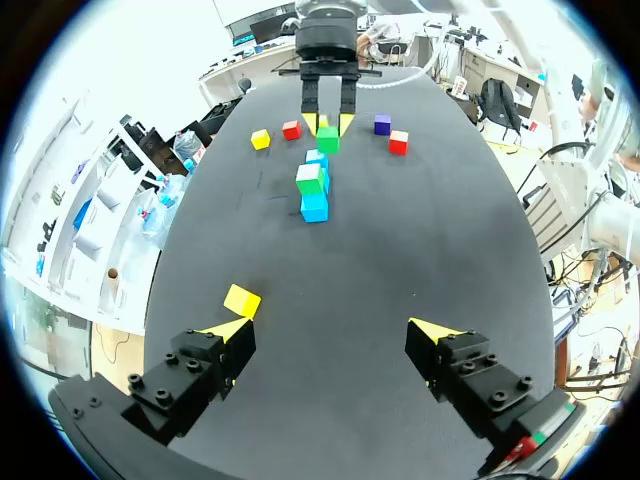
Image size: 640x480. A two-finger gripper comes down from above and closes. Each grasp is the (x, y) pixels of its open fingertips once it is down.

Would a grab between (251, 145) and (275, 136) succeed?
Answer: Yes

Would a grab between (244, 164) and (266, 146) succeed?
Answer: No

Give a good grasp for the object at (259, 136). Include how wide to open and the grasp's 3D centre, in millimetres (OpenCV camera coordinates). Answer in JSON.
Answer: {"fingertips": [[252, 151], [272, 135]], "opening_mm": 60, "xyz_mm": [-145, -221, 402]}

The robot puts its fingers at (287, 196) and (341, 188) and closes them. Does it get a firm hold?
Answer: Yes

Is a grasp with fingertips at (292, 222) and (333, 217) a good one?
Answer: No

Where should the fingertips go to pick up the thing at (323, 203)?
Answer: [[294, 196], [332, 191]]

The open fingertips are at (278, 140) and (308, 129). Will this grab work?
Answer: Yes

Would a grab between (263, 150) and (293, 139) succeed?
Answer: No

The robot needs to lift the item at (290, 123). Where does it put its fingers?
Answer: [[282, 136], [304, 130]]

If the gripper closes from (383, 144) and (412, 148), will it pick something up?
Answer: Yes

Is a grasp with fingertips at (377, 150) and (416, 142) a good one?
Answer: Yes

